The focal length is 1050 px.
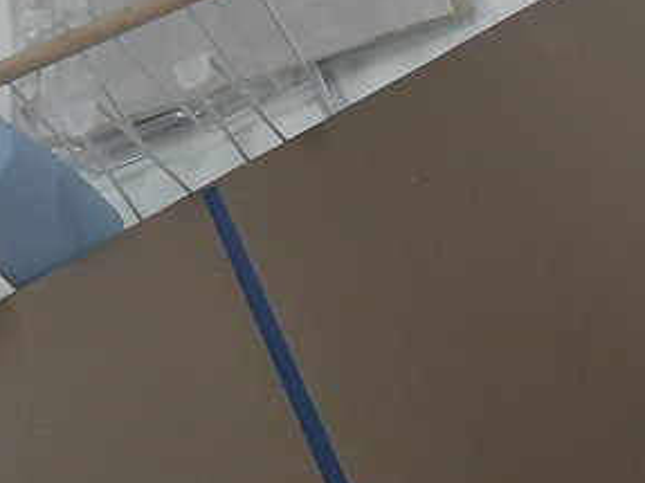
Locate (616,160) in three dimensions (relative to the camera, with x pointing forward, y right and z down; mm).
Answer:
(543, 156, -43)

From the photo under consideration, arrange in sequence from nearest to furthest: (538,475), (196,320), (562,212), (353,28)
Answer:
(538,475), (562,212), (196,320), (353,28)

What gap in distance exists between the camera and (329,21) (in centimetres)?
77.5

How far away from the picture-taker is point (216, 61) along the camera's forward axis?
0.778 m

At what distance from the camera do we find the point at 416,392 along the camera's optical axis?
522 millimetres

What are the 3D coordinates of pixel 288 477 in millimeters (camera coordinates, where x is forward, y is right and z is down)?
(525, -16, 116)

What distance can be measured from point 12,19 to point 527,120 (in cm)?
50.5

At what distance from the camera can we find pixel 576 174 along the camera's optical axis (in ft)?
1.797

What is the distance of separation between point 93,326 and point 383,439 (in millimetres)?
186

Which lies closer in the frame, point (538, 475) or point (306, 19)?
point (538, 475)

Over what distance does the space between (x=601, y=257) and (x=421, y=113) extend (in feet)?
0.462

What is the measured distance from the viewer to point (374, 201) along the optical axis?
22.89 inches

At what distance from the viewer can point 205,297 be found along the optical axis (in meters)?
0.590

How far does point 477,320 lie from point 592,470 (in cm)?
9.6

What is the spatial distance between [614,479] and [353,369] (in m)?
0.143

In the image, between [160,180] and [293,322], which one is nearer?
[293,322]

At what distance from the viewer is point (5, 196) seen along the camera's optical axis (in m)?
0.607

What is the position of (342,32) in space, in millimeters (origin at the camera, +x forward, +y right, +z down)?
(766, 15, -153)

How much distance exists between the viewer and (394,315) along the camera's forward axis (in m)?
0.546

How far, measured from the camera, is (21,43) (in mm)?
878

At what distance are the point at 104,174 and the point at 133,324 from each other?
20.2cm

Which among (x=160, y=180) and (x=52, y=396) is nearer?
(x=52, y=396)

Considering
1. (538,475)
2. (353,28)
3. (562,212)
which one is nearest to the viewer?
(538,475)
